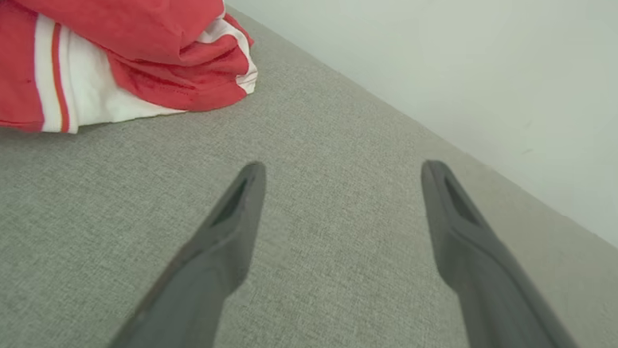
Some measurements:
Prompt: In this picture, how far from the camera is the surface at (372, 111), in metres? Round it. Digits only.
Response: 0.43

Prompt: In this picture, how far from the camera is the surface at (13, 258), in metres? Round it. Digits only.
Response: 0.19

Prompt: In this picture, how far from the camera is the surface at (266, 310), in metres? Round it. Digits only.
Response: 0.21

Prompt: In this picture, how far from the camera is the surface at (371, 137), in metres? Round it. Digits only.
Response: 0.38

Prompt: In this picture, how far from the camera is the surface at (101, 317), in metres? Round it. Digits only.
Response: 0.18

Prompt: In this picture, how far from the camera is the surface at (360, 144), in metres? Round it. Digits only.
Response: 0.36

